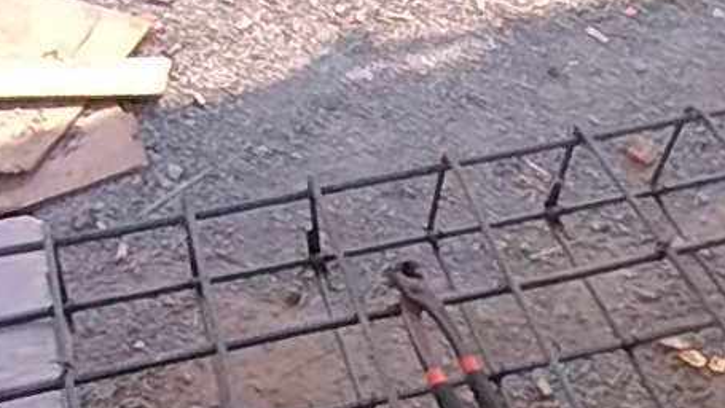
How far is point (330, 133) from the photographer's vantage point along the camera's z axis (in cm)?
131.8

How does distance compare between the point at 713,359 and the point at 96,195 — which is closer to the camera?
the point at 713,359

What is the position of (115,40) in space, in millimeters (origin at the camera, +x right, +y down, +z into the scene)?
(-377, -249, 1408)

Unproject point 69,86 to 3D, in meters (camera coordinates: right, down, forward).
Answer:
(-0.424, -0.169, 1.331)

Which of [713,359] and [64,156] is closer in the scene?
[713,359]

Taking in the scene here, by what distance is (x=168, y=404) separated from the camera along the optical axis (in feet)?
3.32

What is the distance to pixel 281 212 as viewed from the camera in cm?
120.4

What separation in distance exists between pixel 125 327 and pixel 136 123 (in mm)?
345

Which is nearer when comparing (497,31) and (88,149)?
(88,149)

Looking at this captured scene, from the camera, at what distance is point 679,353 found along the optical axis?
1.09 m

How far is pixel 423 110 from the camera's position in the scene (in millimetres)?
1358

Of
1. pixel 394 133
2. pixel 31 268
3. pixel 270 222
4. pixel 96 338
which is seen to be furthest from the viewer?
pixel 394 133

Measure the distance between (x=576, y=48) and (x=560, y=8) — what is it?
0.10 m

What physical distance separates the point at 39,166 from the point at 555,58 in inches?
30.46

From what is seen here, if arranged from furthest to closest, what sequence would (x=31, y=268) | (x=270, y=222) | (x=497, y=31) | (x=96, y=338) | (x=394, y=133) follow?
(x=497, y=31)
(x=394, y=133)
(x=270, y=222)
(x=96, y=338)
(x=31, y=268)

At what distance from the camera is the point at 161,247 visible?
1.16 m

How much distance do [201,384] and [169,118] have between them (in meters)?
0.44

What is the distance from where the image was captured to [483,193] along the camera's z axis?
1.24 metres

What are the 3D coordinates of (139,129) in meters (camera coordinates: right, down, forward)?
(-0.312, -0.104, 1.293)

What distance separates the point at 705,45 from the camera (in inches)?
57.82

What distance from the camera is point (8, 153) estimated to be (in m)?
1.25

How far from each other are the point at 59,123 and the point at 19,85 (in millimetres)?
92

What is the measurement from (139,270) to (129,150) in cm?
21.0
